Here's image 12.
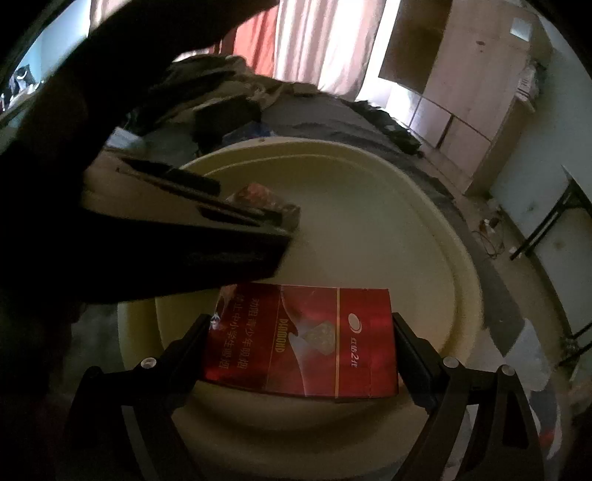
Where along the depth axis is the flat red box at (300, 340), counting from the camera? 3.5 inches
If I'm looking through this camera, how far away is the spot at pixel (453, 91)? 44.7 inches
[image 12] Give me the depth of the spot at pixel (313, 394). 3.0 inches
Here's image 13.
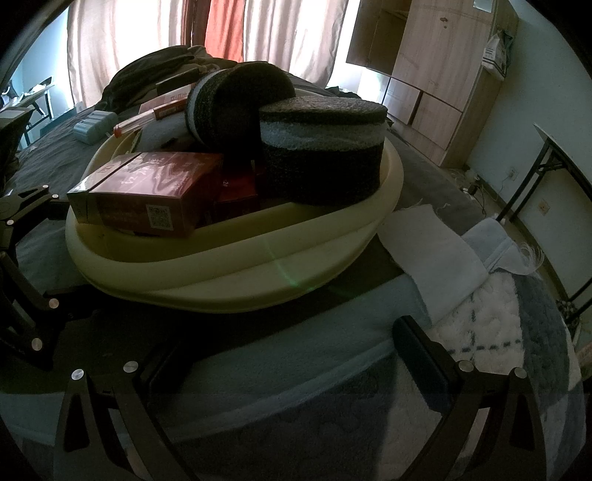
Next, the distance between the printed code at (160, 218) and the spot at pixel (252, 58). 73.7 inches
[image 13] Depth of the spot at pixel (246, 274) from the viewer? 3.1 inches
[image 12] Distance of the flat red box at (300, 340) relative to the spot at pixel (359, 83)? 87.3 inches
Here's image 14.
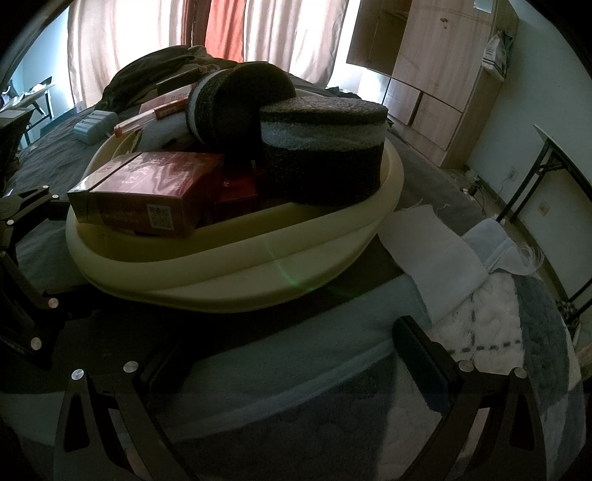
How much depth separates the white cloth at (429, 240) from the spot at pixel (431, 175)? 2.4 inches
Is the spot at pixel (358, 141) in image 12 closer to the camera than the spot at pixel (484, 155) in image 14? yes
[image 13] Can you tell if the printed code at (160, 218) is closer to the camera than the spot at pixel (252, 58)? yes
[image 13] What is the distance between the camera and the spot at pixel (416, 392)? 3.4 inches
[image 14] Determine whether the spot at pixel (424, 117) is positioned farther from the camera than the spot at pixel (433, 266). yes
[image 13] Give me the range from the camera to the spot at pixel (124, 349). 3.4 inches
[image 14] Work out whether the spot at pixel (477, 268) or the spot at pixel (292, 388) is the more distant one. the spot at pixel (477, 268)
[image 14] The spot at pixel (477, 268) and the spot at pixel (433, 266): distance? 1.6 inches
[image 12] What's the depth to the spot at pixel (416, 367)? 2.9 inches
